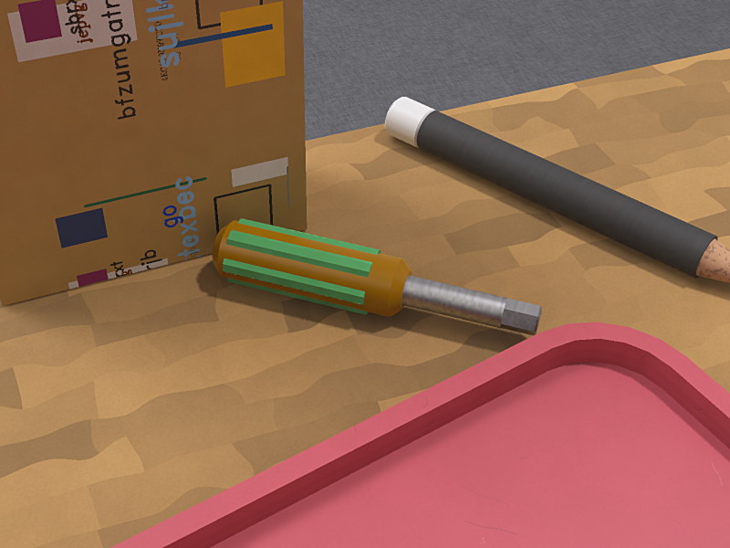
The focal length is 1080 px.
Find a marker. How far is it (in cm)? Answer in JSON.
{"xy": [561, 191], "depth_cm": 34.4}
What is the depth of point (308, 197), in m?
0.357
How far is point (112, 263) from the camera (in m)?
0.322
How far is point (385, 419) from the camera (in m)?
0.273
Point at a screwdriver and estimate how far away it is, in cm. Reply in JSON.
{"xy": [352, 277], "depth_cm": 30.7}
